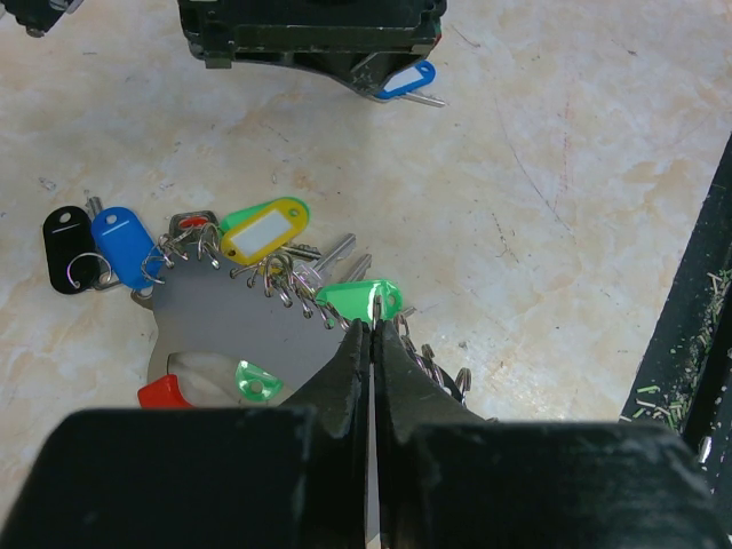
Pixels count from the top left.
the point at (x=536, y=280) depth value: 245 mm.
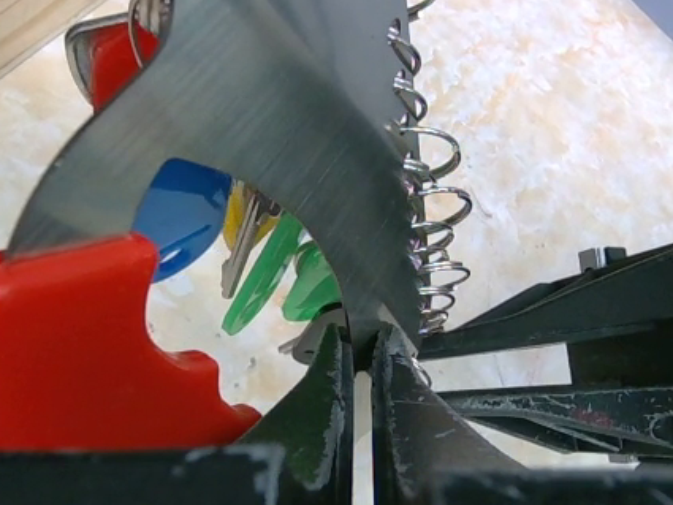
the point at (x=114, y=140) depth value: 82 mm.
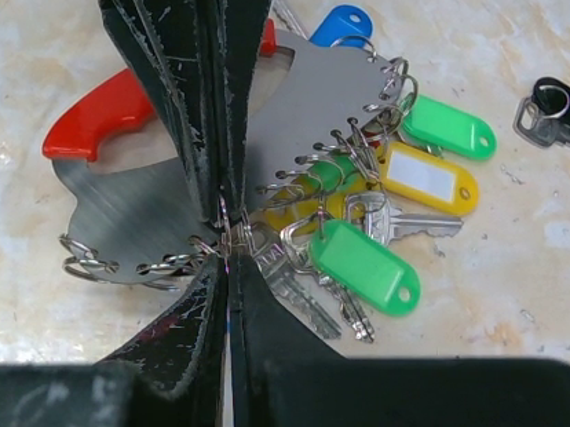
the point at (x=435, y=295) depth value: 218 mm.
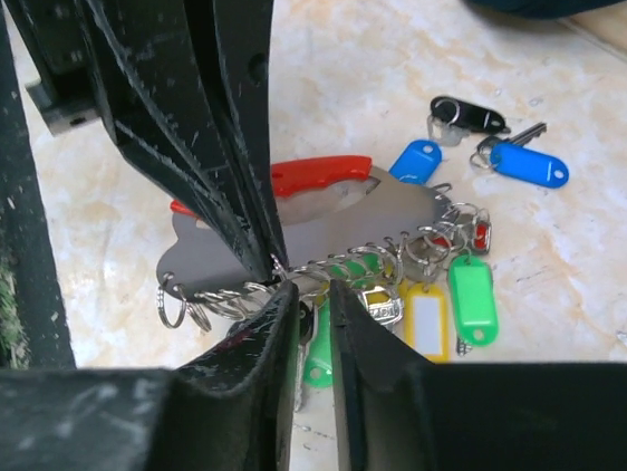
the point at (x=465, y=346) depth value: 222 mm.
